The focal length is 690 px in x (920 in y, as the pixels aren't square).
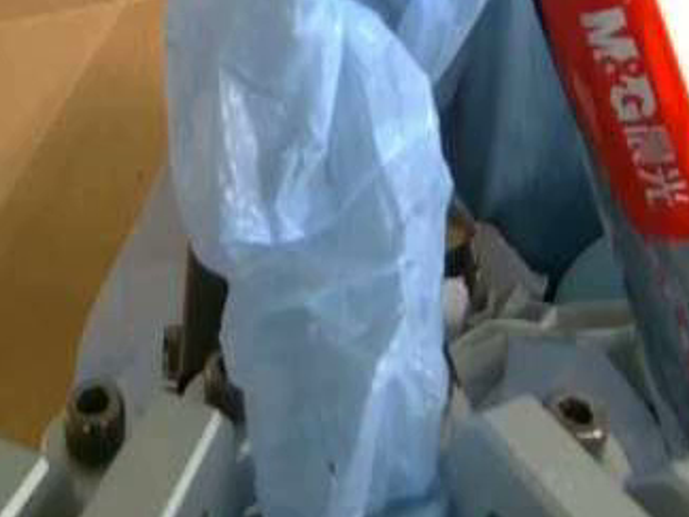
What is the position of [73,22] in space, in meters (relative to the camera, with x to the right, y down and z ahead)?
(-0.184, -0.120, 0.440)

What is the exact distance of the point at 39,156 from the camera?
0.405 metres

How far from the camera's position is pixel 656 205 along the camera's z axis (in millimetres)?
116

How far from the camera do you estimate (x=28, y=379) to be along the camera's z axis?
14.43 inches

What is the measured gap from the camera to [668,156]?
0.109m

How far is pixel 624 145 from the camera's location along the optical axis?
4.44 inches

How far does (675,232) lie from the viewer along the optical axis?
117 mm

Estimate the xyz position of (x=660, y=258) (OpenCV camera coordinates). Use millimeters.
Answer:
(51, 0, 123)

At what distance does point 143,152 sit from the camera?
0.428 metres

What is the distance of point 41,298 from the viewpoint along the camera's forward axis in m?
0.381

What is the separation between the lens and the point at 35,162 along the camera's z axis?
404 millimetres
